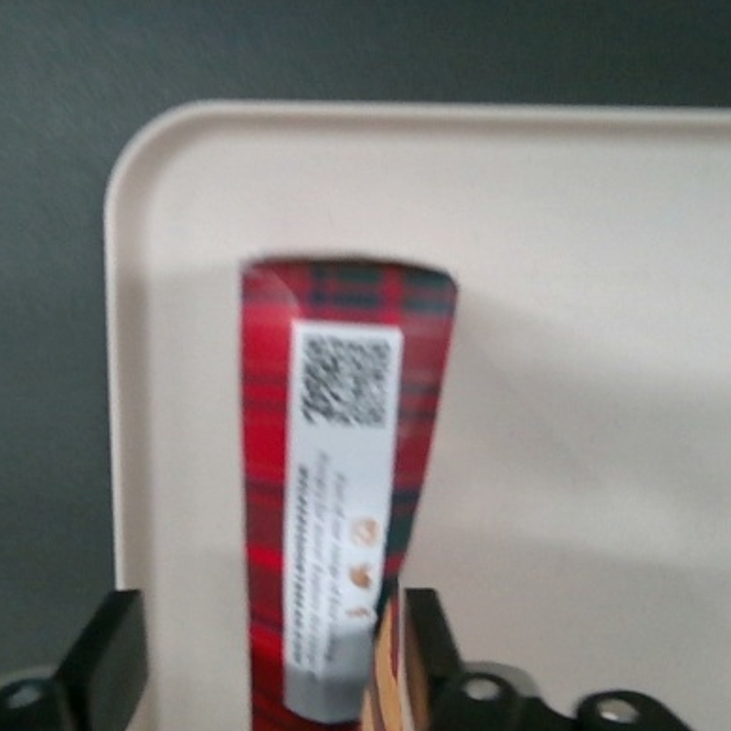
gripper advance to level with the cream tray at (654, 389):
7.6cm
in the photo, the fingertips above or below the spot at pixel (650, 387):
below
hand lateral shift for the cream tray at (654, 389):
right 12.0cm
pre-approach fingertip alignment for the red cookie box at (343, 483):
right 1.6cm, up 3.9cm
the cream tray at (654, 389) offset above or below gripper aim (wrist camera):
up 3.7cm
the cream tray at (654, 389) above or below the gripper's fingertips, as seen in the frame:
above
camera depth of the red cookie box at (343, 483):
13.1cm
